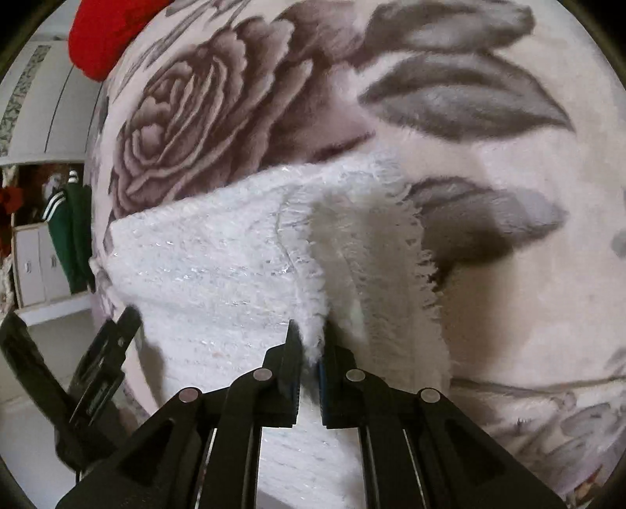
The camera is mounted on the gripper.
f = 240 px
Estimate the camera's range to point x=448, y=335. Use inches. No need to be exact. 6 inches
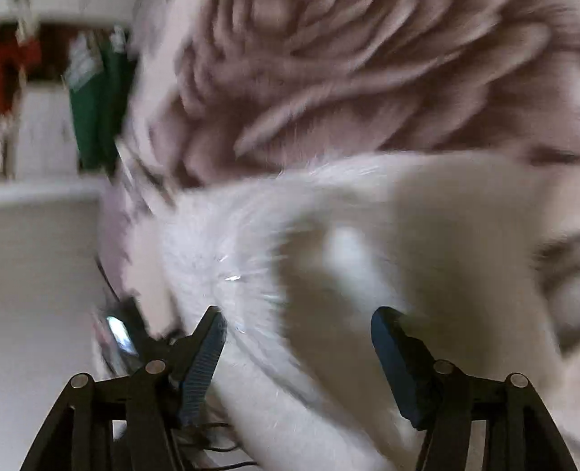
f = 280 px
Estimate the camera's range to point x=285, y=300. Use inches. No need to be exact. 10 inches
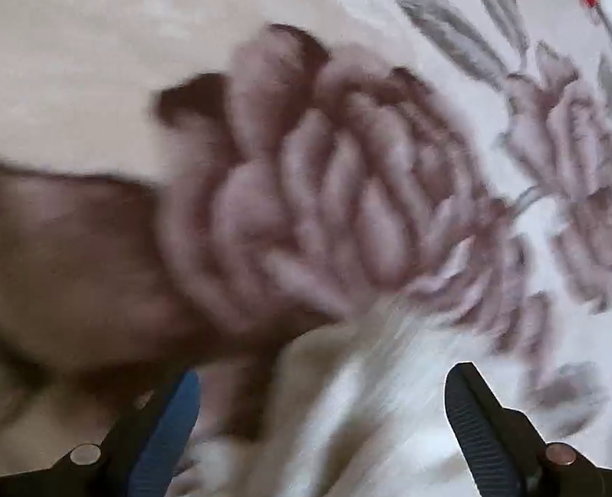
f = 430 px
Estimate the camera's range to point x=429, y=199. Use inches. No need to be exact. 14 inches
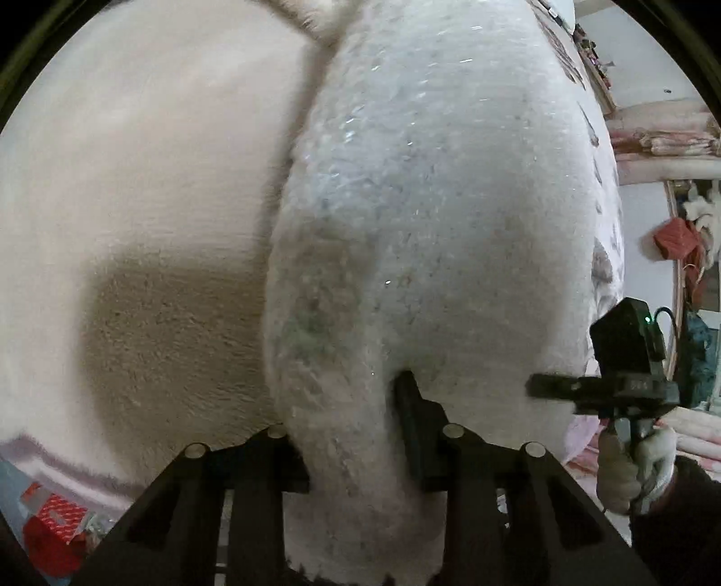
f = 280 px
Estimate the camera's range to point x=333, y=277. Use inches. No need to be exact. 4 inches
